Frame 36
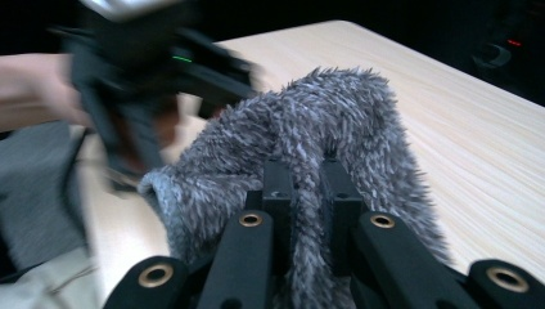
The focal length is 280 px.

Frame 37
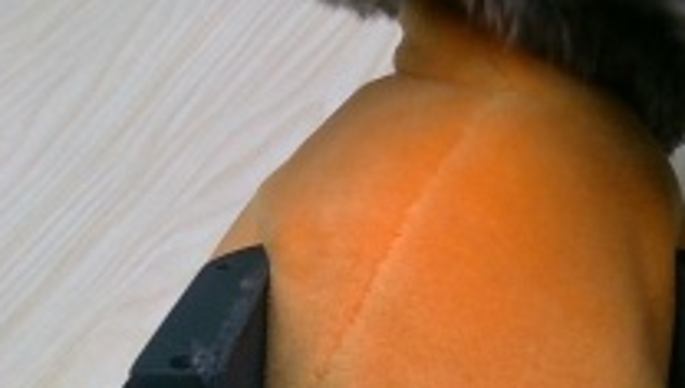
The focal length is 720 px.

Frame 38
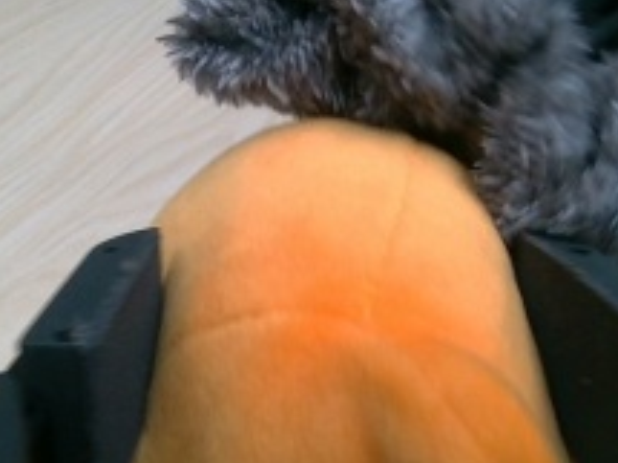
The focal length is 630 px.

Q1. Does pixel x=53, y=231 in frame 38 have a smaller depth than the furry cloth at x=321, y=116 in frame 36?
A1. nope

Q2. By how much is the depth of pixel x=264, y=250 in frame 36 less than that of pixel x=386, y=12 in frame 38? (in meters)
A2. 0.047 meters

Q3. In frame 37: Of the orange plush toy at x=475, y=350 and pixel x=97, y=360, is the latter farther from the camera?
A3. yep

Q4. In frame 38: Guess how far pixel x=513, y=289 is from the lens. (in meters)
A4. 0.090 meters

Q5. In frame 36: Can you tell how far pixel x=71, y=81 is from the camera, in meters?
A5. 0.143 meters

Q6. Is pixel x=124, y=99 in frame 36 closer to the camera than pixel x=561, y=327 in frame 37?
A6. nope

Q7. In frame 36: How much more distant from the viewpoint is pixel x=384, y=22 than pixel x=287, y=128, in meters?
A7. 1.335 meters

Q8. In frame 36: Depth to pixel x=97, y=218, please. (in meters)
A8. 0.252 meters

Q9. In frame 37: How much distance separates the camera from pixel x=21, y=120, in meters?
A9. 0.343 meters

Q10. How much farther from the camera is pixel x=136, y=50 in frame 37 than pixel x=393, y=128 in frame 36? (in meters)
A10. 0.259 meters

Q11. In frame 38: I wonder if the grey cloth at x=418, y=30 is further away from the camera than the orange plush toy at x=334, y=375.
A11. yep

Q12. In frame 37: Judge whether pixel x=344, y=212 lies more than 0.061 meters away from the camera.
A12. yep

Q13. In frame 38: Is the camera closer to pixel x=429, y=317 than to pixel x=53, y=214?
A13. yep

